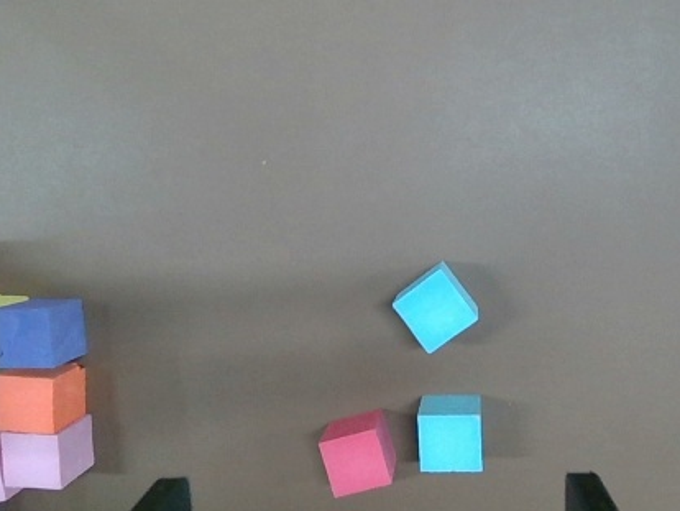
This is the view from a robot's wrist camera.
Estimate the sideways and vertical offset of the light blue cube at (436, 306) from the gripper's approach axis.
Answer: Right by 2.8 centimetres / down by 4.2 centimetres
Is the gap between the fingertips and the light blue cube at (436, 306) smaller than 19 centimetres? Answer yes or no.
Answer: No
